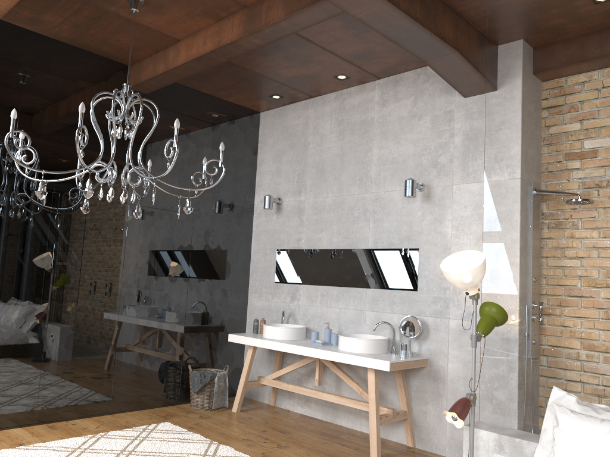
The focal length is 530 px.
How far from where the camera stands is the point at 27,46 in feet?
14.9

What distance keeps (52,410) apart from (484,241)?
3.86 meters

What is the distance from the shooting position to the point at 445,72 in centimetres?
415

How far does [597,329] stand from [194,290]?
3891 mm

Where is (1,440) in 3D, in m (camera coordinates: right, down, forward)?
(-2.33, 1.63, 4.06)

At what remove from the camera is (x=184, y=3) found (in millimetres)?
3965

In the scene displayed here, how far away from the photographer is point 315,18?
3.63 meters

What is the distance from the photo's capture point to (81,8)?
4112mm

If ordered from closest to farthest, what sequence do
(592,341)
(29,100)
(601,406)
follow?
(601,406) → (592,341) → (29,100)

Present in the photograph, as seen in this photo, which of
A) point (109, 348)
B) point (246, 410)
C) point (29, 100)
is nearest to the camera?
point (29, 100)

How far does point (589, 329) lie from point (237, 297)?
12.7 ft

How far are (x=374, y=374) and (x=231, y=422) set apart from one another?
1.54 metres

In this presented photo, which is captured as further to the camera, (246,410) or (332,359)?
(246,410)

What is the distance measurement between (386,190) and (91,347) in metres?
3.09

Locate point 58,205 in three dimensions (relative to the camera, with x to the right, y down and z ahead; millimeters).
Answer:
(-2185, -203, 4675)

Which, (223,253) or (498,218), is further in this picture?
(223,253)

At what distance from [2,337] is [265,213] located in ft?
9.59

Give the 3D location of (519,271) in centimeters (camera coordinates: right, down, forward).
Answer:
(138, 28, 340)

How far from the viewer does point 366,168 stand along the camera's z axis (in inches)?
204

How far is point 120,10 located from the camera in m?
4.12

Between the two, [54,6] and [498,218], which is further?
[54,6]

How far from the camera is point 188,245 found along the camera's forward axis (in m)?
5.63

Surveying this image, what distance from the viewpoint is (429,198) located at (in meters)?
4.64
